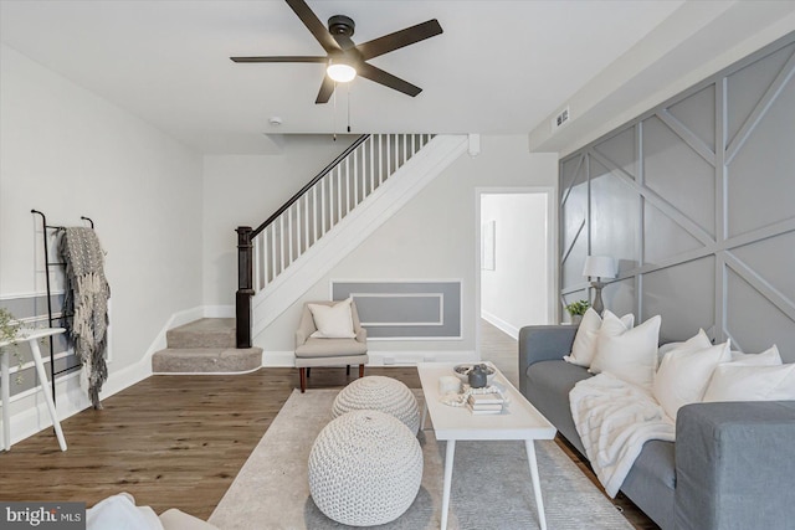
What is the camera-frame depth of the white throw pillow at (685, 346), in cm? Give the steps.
Edge pixels: (659, 357), (711, 341)
Physical span across the view ≈ 30.6 cm
Apparent span = √((711 − 659)² + (357 − 341)²) = 54 px
Focal length ≈ 410 px
Depth = focal length × physical span / apparent span = 410 × 30.6 / 54 = 232.3 cm
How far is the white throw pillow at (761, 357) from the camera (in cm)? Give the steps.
Edge pixels: (731, 362), (779, 353)
Physical span across the view ≈ 23.5 cm
Apparent span = √((779 − 731)² + (362 − 353)²) = 49 px
Depth = focal length × physical span / apparent span = 410 × 23.5 / 49 = 196.6 cm
